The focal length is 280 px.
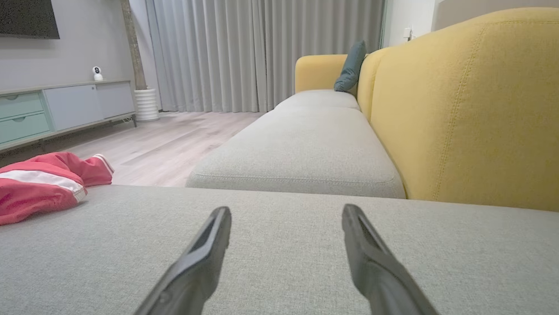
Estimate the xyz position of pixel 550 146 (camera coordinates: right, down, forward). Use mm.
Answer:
(481, -22, 476)

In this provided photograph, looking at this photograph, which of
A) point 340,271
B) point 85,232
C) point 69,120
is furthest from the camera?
point 69,120

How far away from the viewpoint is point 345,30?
11.675ft

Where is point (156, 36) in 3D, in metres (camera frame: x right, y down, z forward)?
(-1.687, -1.635, 3.993)

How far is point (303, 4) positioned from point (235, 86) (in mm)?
1310

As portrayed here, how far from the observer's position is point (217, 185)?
0.688 m

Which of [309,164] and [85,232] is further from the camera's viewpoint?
[309,164]

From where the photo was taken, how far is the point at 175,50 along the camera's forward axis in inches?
157.29

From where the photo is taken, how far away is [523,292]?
237mm

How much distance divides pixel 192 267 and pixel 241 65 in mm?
4043

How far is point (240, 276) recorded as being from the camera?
267 mm

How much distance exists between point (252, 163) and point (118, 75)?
334.3 centimetres

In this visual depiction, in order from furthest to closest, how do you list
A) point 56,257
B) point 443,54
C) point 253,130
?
1. point 253,130
2. point 443,54
3. point 56,257

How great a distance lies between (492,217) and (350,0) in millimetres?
3666

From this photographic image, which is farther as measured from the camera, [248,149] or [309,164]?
[248,149]

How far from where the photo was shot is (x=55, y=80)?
2.587m

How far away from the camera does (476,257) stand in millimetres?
286

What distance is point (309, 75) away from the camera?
2.887 m

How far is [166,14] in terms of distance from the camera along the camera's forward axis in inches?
153.11

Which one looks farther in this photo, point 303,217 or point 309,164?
point 309,164

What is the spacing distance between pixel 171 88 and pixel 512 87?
426.8 centimetres

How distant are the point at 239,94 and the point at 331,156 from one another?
347.0cm

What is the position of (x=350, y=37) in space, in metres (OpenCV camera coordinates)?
(0.871, -1.456, 3.565)
